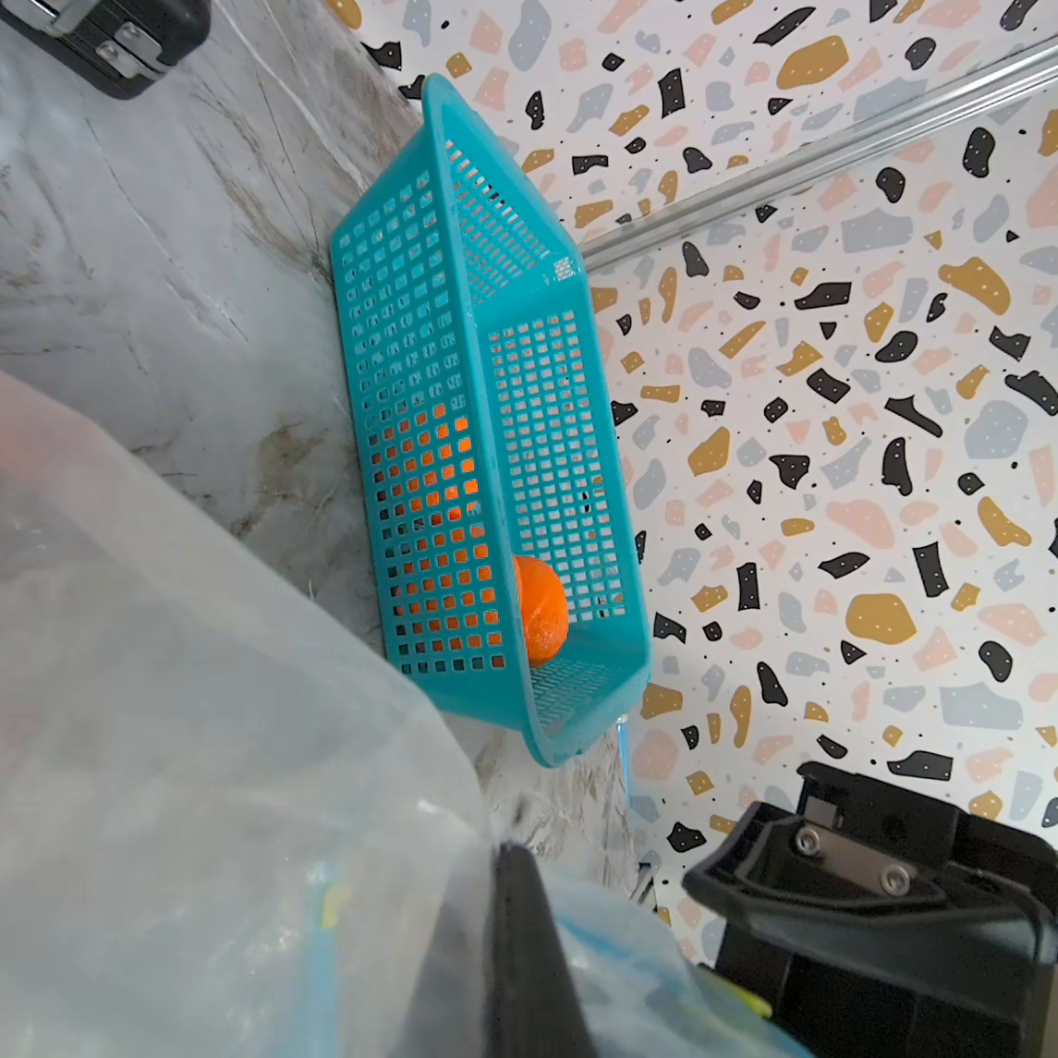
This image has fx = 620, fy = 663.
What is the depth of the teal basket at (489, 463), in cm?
29.3
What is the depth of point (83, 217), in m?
0.25
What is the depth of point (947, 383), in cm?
65.8
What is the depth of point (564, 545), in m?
0.54
